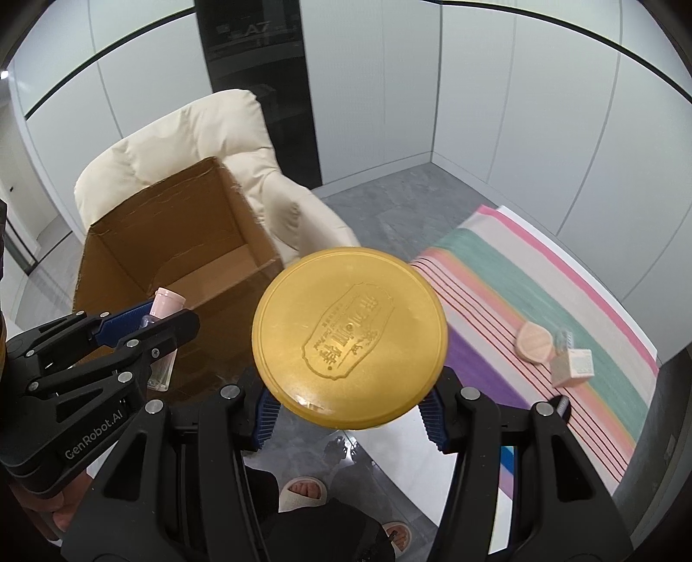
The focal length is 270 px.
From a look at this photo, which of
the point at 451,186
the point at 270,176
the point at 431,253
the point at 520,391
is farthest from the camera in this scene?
the point at 451,186

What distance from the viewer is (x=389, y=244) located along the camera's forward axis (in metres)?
1.117

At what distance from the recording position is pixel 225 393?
0.247 feet

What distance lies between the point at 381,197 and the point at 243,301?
1189 millimetres

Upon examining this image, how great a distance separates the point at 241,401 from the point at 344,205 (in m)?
1.274

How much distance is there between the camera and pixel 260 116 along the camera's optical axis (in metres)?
0.521

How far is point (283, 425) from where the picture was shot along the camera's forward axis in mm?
685

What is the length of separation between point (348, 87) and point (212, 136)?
0.749m

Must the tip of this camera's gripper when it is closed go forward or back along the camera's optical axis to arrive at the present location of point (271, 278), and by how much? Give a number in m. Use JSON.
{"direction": "forward", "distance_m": 0.110}

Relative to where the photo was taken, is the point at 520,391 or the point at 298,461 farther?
the point at 298,461

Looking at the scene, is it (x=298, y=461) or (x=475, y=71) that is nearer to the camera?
(x=298, y=461)

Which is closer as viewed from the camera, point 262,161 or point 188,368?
point 188,368

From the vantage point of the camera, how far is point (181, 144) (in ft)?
1.583

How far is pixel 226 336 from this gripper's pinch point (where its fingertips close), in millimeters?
179

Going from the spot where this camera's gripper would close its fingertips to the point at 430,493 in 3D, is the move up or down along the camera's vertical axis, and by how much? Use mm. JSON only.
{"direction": "down", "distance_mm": 227}

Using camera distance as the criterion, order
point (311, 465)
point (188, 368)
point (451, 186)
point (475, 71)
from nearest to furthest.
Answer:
point (188, 368) → point (311, 465) → point (475, 71) → point (451, 186)

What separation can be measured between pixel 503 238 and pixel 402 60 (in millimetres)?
1063

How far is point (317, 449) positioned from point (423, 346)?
0.753 m

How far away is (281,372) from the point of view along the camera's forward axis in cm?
6.7

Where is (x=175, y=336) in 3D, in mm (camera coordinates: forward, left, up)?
(121, 94, -35)

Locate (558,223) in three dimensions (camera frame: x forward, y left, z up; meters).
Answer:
(0.935, -0.982, 0.228)

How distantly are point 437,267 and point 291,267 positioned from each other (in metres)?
0.386

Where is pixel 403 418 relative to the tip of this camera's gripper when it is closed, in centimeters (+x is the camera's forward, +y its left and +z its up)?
(16.0, -6.9, -14.4)

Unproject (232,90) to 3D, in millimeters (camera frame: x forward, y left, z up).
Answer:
(485, 274, 435)

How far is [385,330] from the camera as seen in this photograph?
0.073 metres

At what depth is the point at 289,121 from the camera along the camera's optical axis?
96.1 centimetres

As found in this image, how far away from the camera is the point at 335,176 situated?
1287mm
